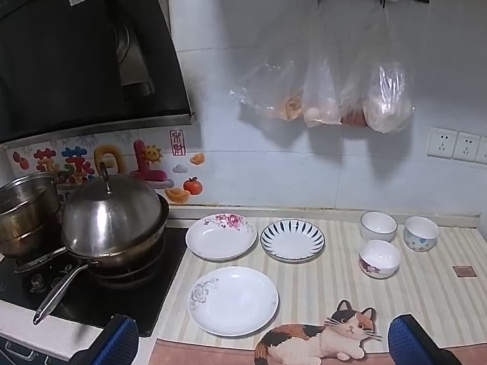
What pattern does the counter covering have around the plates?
Pale stripes
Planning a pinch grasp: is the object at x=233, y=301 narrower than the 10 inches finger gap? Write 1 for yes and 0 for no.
1
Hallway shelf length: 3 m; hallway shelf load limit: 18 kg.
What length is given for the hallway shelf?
3 m
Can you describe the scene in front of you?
You are facing a kitchen counter with a stove on the left holding a lidded wok and another metal pot. Three plates and three small bowls sit on a covering with a cat picture at the front. Plastic bags hang against the tiled wall, near some power sockets.
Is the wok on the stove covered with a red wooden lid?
No, its lid is silver-coloured metal.
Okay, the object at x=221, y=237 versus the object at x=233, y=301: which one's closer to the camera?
Of the object at x=233, y=301 and the object at x=221, y=237, the one nearer the lens is the object at x=233, y=301.
